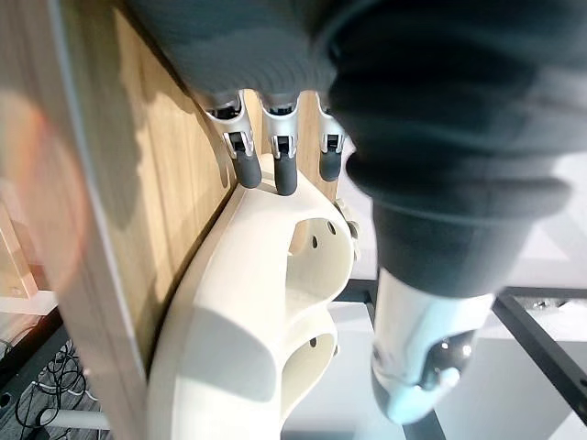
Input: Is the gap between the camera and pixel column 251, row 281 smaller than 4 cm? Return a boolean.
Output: False
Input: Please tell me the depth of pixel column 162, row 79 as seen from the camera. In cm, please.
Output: 6.5 cm.
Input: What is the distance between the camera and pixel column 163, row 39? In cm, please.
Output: 5.7 cm.
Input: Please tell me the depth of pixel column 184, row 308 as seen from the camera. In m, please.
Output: 0.066 m.
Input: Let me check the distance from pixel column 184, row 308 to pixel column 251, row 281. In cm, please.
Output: 2.2 cm.
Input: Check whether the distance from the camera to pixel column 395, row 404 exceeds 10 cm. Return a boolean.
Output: False
